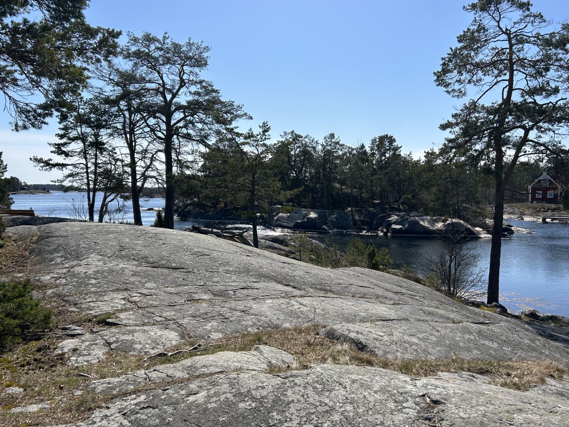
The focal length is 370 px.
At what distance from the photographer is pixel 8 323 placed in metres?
4.42

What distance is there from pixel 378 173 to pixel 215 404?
7038 centimetres

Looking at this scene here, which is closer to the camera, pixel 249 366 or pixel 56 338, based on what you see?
pixel 249 366

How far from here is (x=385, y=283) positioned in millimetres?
10898

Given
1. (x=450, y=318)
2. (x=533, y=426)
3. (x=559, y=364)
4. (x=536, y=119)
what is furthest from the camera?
(x=536, y=119)

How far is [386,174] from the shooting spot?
7113 centimetres

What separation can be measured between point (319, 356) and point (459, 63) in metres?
17.7

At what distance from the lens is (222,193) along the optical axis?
2484cm

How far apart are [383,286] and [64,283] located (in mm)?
7597

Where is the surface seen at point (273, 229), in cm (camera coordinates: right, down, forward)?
(-172, 257, 5994)

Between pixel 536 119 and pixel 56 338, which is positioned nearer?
pixel 56 338

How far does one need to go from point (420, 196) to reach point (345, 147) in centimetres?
1724

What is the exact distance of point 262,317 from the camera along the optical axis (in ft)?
20.1

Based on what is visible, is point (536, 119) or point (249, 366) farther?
point (536, 119)

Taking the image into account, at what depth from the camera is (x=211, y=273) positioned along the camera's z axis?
27.6 feet

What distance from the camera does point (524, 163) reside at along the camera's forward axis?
16.6 m

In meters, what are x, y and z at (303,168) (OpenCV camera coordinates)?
(4.00, -9.57, 79.44)

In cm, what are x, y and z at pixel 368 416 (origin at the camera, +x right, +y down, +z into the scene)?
(65, 157, 287)

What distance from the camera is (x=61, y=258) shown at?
8453 mm

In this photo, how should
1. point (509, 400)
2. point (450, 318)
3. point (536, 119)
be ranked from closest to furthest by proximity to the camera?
point (509, 400) < point (450, 318) < point (536, 119)

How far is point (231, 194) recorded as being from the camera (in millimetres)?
25281

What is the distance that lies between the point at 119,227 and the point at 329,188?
67002mm

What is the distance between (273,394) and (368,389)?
0.85 meters
